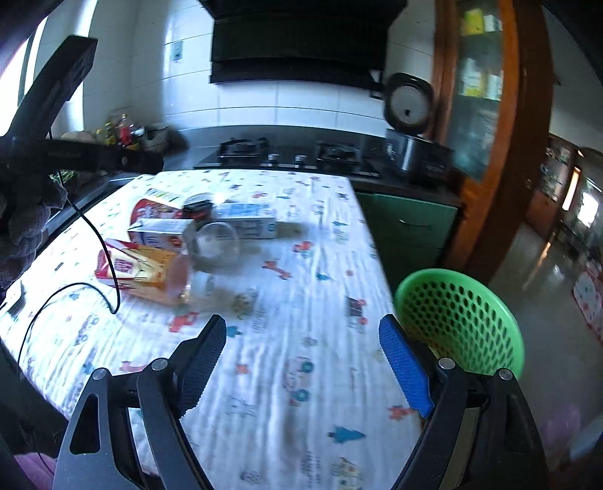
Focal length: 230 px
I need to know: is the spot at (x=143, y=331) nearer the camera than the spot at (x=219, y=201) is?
yes
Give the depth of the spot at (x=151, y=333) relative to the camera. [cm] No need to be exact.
22
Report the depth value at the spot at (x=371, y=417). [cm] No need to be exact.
17
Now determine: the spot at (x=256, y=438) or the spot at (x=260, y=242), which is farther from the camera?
spot at (x=260, y=242)
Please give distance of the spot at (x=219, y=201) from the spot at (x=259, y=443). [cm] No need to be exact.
48
